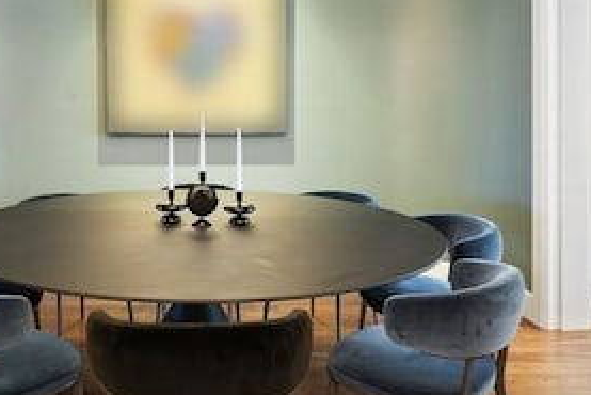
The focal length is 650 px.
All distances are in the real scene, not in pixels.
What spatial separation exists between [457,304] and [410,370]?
380 millimetres

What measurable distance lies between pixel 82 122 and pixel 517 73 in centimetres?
261

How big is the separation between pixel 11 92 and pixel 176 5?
1193mm

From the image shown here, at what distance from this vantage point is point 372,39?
418 centimetres

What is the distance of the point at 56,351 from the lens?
1.97 metres

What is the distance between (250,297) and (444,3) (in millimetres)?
3090

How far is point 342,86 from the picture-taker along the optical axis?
4205 mm

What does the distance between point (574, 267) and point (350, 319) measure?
1.18 m

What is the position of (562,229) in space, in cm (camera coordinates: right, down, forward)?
(135, 14, 360)

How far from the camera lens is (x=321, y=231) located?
7.35 feet

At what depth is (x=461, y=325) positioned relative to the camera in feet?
5.70

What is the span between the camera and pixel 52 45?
153 inches

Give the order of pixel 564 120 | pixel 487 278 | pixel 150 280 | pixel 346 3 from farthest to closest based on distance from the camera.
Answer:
1. pixel 346 3
2. pixel 564 120
3. pixel 487 278
4. pixel 150 280

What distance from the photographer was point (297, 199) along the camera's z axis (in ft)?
9.69

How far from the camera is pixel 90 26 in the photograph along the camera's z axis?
3902 mm

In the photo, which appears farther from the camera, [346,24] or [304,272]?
[346,24]

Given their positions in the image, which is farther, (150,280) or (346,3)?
(346,3)

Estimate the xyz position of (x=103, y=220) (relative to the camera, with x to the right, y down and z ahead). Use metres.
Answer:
(-0.71, 0.08, 2.33)

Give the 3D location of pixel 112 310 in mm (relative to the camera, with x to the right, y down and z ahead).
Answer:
(-1042, 624, 3647)

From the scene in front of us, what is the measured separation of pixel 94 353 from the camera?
4.85 feet

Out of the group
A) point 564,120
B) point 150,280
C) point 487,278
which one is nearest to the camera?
point 150,280

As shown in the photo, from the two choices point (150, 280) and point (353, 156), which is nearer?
point (150, 280)

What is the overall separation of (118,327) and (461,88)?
3141 millimetres
